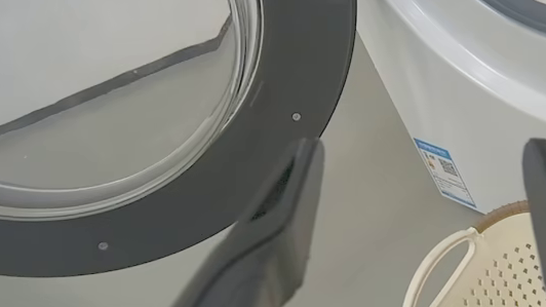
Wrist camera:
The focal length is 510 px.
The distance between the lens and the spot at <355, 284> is 65.9 cm.
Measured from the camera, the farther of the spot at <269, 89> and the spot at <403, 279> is the spot at <403, 279>.
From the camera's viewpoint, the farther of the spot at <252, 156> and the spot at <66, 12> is the spot at <252, 156>.
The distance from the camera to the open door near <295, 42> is 43.5 cm.
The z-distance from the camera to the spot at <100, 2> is 40.3 cm.
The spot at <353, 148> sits 89.6 cm from the camera.
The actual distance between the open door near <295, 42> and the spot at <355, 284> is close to 35.4 cm.
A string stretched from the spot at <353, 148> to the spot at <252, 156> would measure 44.8 cm.
